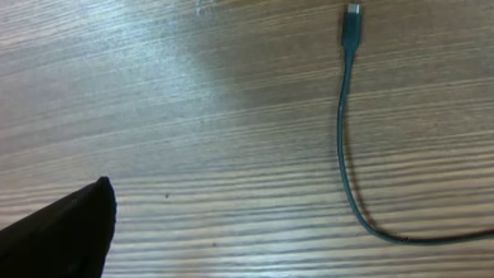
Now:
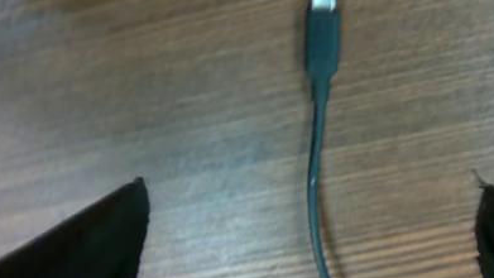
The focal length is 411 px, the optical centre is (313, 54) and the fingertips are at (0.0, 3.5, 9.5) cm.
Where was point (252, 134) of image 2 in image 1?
[310, 81]
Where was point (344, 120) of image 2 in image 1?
[361, 77]
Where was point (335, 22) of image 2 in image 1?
[359, 21]
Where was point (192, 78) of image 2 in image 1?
[282, 47]
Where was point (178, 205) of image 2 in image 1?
[265, 121]
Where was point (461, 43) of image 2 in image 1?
[427, 37]
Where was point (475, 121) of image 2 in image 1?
[436, 84]
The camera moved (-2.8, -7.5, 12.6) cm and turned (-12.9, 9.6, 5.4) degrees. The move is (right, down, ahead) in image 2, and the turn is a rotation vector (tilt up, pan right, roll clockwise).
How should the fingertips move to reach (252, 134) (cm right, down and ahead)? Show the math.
Same point in image 1: (310, 81)
Lens distortion: small
Without the rotation = (310, 81) rotated by (12.9, -9.6, -5.4) degrees = (238, -9)
Disparity in y = -9 - 134 = -143 px
Pixels from centre = -9 - 54 = -63 px
Depth = (focal length * move down - pixels from centre * move ahead) / disparity = (411 * (-7.5) - (-63) * 12.6) / (-143) = (-3082.5 - (-793.8)) / (-143) = -2288.7 / (-143) = 16.0 cm
Right of the camera = (x - centre x) * depth / focal length = (252 - 313) * 16.0 / 411 = -2.4 cm
Down from the camera = (y - centre y) * depth / focal length = (134 - 54) * 16.0 / 411 = 3.1 cm
From the fingertips = (right, down, depth) - fingertips = (-2.4, 3.1, 16.0) - (0.0, 3.5, 9.5) = (-2.4, -0.4, 6.5) cm
Would closing now pinch that exact spot? no
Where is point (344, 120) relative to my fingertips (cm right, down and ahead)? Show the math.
Same point in image 1: (361, 77)
Lens distortion: small
Without the rotation = (361, 77) rotated by (12.9, -9.6, -5.4) degrees = (289, -18)
Disparity in y = -18 - 120 = -138 px
Pixels from centre = -18 - 54 = -72 px
Depth = (focal length * move down - pixels from centre * move ahead) / disparity = (411 * (-7.5) - (-72) * 12.6) / (-138) = (-3082.5 - (-907.2)) / (-138) = -2175.3 / (-138) = 15.8 cm
Right of the camera = (x - centre x) * depth / focal length = (344 - 313) * 15.8 / 411 = 1.2 cm
Down from the camera = (y - centre y) * depth / focal length = (120 - 54) * 15.8 / 411 = 2.5 cm
From the fingertips = (right, down, depth) - fingertips = (1.2, 2.5, 15.8) - (0.0, 3.5, 9.5) = (1.2, -1.0, 6.3) cm
Would closing now pinch that exact spot? no
